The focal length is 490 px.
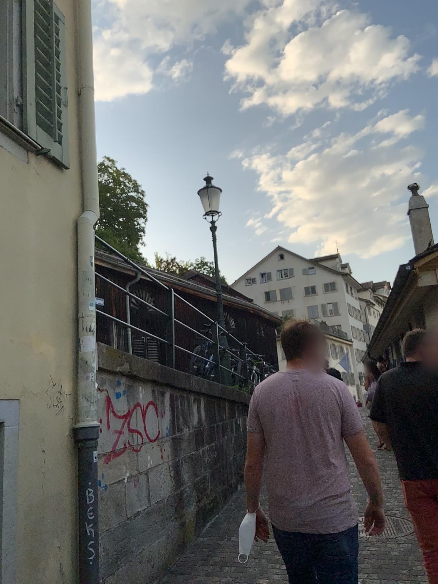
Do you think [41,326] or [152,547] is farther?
[152,547]

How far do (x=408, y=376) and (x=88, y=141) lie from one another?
108 inches

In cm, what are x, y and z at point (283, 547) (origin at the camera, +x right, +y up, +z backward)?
(28, -116, -221)

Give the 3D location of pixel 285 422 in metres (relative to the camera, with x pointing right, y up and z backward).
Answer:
(0.30, -0.60, -2.23)

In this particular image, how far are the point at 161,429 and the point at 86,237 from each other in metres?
2.07

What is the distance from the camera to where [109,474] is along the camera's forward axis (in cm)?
337

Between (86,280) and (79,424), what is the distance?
0.90m

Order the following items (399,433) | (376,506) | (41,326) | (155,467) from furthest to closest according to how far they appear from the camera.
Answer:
(155,467) > (399,433) > (41,326) > (376,506)

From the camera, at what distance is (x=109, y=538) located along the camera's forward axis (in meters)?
3.23

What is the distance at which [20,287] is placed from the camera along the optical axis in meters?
2.64

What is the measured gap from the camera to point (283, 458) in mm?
2195

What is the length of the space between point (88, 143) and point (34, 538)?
2.61 meters

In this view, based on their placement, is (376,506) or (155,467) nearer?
(376,506)

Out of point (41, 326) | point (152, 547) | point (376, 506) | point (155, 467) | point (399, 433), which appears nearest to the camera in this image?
point (376, 506)

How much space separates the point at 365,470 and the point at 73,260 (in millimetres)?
2118

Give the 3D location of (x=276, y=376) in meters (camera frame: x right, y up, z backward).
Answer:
(0.27, -0.42, -2.37)

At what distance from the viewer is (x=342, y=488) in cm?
214

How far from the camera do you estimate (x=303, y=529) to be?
210 centimetres

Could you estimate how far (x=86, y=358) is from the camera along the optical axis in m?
3.09

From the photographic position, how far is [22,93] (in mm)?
2854

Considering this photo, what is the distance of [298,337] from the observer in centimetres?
242

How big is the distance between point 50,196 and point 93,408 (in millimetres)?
1352

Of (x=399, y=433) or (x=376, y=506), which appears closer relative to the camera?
(x=376, y=506)
